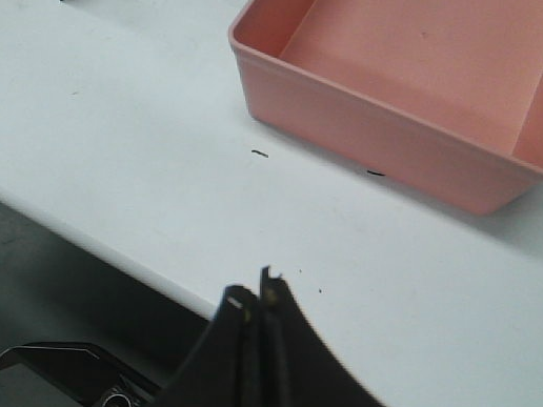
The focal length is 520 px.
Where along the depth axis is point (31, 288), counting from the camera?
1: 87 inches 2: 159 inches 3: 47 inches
3
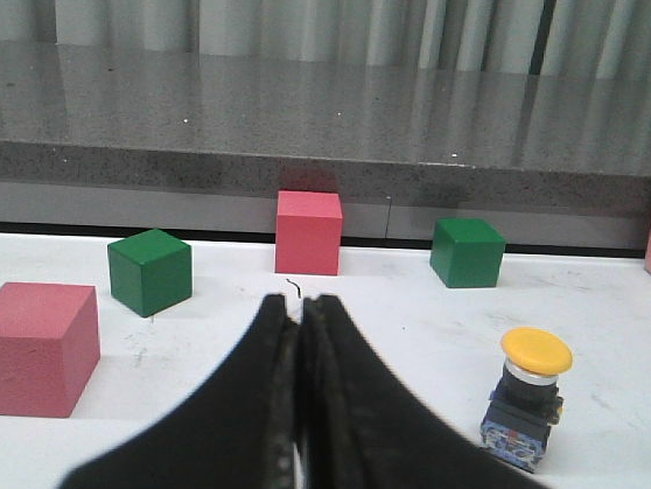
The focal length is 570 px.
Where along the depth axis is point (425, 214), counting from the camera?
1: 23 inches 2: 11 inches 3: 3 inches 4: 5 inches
1
